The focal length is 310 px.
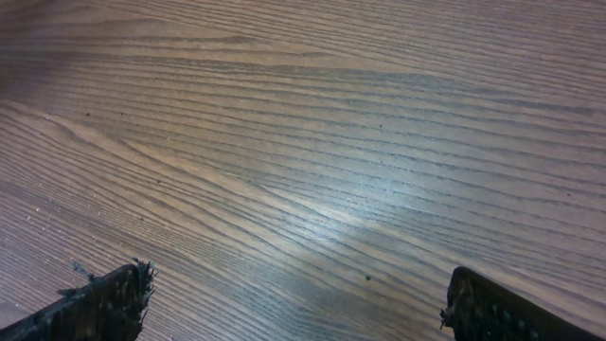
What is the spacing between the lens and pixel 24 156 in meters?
0.290

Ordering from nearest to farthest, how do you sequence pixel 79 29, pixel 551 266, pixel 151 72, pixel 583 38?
pixel 551 266, pixel 583 38, pixel 151 72, pixel 79 29

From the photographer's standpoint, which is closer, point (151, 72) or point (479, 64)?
point (479, 64)

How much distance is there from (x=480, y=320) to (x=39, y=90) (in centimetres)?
39.9

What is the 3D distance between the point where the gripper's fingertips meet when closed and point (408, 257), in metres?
0.140

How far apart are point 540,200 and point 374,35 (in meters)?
0.170

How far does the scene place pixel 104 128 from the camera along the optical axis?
11.01 inches

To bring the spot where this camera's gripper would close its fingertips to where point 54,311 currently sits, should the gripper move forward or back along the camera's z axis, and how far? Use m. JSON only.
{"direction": "back", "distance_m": 0.032}

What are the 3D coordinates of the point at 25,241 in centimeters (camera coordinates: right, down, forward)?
(-24.5, 6.4, 27.1)

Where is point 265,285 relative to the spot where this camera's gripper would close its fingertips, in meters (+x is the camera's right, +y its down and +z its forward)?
(-0.025, 0.051, 0.130)

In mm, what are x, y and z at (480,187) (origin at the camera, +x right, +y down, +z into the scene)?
(125, 13, 211)

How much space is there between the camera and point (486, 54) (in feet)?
0.751

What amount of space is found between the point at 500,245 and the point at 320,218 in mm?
121

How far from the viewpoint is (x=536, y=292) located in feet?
0.632

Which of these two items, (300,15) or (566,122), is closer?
(566,122)

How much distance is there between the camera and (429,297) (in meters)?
0.203

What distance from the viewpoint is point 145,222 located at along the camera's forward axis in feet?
0.830

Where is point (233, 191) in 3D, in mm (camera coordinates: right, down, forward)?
(-53, 18, 244)

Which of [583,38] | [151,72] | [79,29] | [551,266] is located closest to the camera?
[551,266]

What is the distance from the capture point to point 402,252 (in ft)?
0.695

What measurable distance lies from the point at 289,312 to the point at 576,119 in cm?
23.9

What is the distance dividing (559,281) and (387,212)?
0.112 meters

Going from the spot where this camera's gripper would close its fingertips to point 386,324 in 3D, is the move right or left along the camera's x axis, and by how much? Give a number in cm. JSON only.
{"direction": "right", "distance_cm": 5.8}

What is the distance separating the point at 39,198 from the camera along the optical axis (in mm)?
278

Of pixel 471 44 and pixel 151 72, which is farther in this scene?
pixel 151 72

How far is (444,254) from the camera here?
207mm

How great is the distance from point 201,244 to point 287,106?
0.129m
